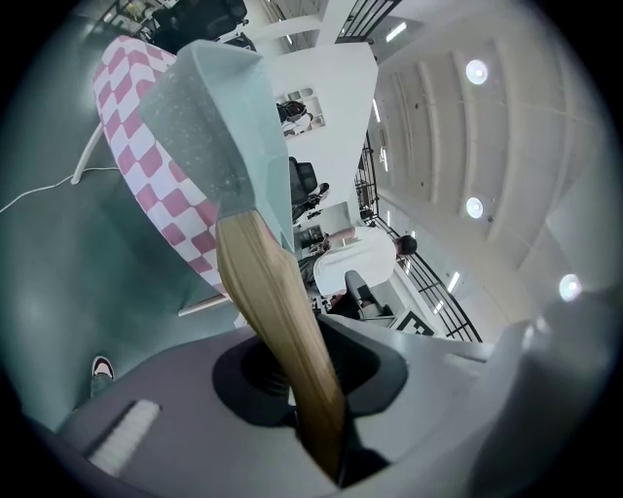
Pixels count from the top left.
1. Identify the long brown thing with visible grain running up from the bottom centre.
It is a wooden handle.
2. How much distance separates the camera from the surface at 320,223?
23.5 feet.
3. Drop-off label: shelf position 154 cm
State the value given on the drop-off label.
154 cm
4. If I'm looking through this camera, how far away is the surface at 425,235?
18.0 feet.
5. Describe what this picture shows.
A wide-angle view of a bright indoor workspace shows a wooden-handled tool with a pale blue-grey end in front of a checkered table, with a person in a white top in the background.
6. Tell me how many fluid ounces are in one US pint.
One US pint is 16 US fluid ounces.
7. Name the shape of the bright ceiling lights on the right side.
Round
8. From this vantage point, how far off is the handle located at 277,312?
0.2 feet.
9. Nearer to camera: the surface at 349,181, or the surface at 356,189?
The surface at 349,181.
